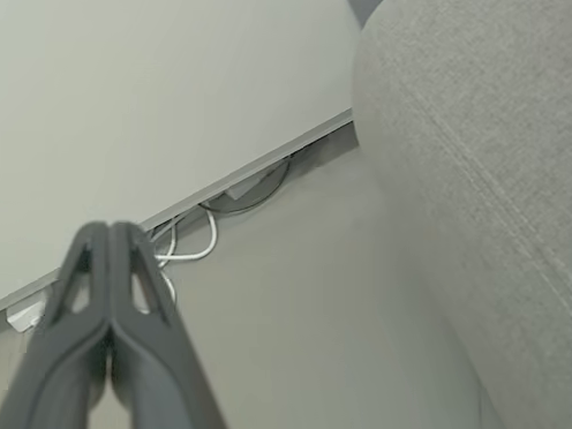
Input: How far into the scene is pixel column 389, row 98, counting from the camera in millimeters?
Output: 403
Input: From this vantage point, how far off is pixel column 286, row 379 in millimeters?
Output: 684
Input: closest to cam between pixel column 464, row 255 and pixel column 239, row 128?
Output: pixel column 464, row 255
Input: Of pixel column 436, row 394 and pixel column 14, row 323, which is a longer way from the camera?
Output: pixel column 14, row 323
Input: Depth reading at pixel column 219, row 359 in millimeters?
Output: 741
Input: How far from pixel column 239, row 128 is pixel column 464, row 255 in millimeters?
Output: 553
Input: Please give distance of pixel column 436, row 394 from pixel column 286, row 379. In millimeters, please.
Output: 161
